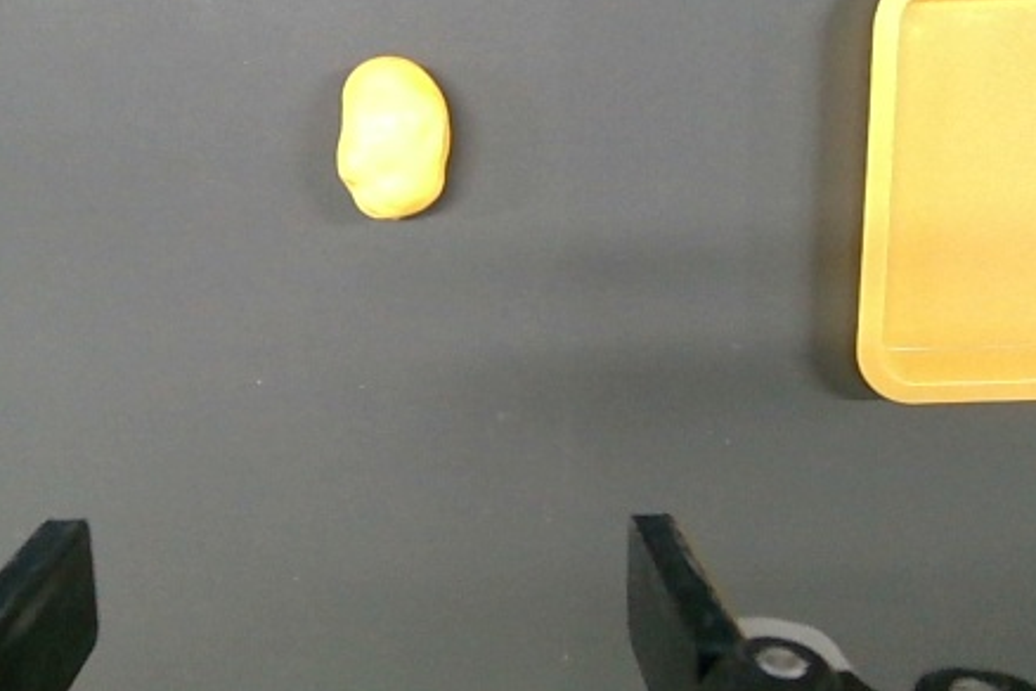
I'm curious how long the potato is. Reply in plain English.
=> It comes to about 0.094m.
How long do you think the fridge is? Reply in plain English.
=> I can't tell, because I don't see any fridge.
